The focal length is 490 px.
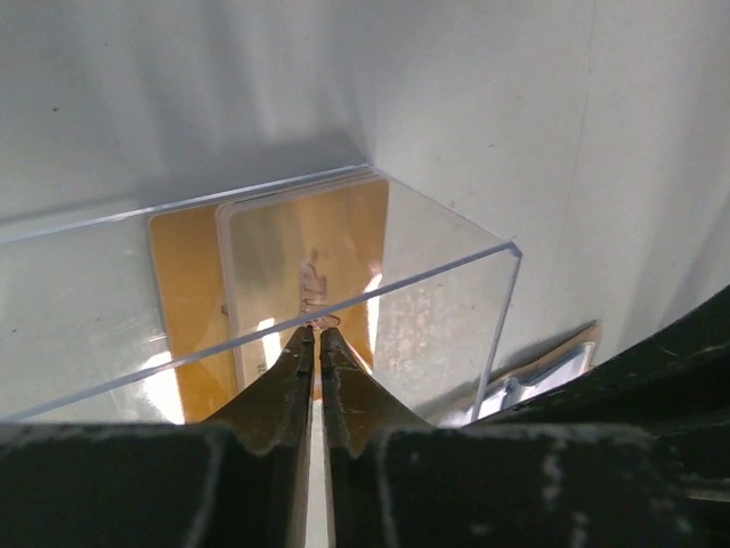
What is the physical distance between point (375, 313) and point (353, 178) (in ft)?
0.21

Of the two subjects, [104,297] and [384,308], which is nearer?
[104,297]

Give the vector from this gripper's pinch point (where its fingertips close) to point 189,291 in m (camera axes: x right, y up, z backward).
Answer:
(-0.039, 0.014, 0.003)

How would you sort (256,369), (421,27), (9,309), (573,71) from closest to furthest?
(9,309) < (421,27) < (256,369) < (573,71)

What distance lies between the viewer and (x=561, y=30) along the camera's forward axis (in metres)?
0.18

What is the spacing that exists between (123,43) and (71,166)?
1.23 inches

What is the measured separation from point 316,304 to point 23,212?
90 mm

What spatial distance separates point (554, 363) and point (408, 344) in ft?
0.42

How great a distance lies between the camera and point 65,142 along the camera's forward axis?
0.357 ft

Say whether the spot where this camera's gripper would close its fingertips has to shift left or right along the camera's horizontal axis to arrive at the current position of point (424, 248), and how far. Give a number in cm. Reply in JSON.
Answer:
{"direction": "right", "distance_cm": 3.7}

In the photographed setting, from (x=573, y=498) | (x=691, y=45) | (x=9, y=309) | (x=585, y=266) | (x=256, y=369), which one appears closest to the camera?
(x=573, y=498)

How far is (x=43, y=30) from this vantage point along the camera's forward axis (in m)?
0.10

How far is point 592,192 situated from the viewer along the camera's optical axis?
245mm

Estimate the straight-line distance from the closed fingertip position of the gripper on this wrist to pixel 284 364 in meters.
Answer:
0.04

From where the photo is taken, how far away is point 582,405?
0.411 feet

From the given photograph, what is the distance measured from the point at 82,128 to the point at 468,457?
11.6cm

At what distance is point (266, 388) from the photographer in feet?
0.31

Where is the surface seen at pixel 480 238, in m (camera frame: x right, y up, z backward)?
(0.045, 0.014, -0.199)

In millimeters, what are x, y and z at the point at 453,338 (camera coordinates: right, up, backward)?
(42, -31, -244)

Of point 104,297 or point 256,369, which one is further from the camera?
point 256,369

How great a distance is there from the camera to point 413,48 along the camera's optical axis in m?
0.15

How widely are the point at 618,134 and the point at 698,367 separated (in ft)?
0.51

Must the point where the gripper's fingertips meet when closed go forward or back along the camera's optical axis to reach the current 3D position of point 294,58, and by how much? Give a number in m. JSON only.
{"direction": "back", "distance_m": 0.018}

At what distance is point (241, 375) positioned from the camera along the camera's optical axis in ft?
0.57

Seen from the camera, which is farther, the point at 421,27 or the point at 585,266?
the point at 585,266

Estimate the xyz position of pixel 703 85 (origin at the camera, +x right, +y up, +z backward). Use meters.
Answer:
(0.162, 0.091, -0.250)

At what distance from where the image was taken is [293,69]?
13.2 cm
